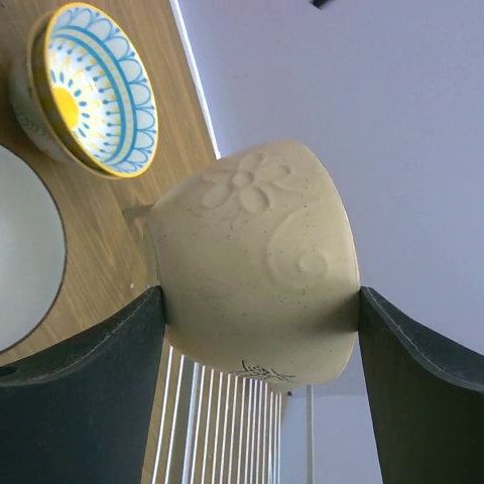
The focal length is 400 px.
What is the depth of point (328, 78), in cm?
57.0
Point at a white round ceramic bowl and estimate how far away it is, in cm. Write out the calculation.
Position in the image: (8, 227)
Edges: (10, 151), (10, 347)
Size in pixels = 347 − 151 = 196 px
Actual size ≈ 10.3 cm
Depth = focal length × actual size ÷ size in pixels = 400 × 10.3 ÷ 196 = 21.0 cm
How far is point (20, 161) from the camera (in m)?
0.215
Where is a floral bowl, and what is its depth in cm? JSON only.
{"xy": [91, 78], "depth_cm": 32.3}
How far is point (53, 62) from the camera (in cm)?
29.1
